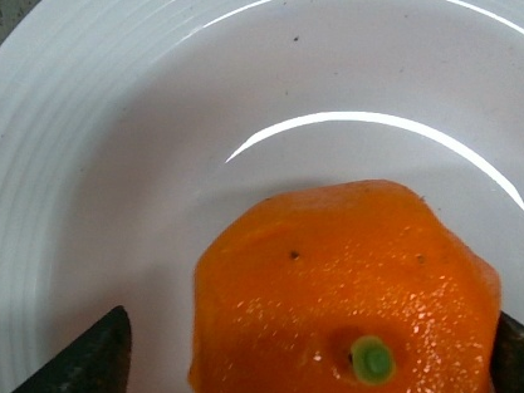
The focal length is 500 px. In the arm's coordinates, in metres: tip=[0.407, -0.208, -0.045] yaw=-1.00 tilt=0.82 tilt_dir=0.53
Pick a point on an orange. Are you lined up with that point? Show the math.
Orange: pixel (346, 355)
Where the gripper would land if lowered straight down: (307, 327)
Offset right in the image ≈ 0.004 m
Offset up in the image ≈ -0.006 m
Image right, in the arm's axes = (cos(yaw), sin(yaw)) = (cos(-1.00), sin(-1.00)) = (0.540, -0.841)
Image up, in the arm's axes = (-sin(yaw), cos(yaw)) = (0.841, 0.540)
Move = offset right * image right + offset up * image up = 0.004 * (0.540, -0.841) + (-0.006) * (0.841, 0.540) = (-0.003, -0.007) m
Goal = tip + move = (0.407, -0.208) + (-0.003, -0.007) = (0.404, -0.215) m
Length of the move = sqrt((-0.003)^2 + (-0.007)^2) = 0.008 m
Lined up (within 0.02 m)? 0.008 < 0.02, so yes
